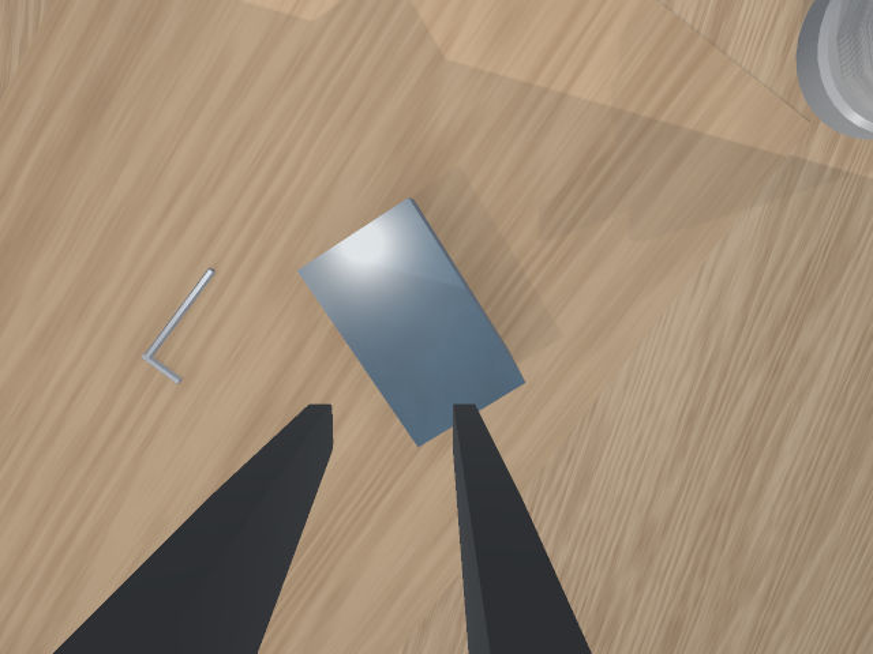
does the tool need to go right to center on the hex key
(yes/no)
no
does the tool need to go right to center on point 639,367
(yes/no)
yes
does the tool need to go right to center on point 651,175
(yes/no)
yes
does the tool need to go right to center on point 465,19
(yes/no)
yes
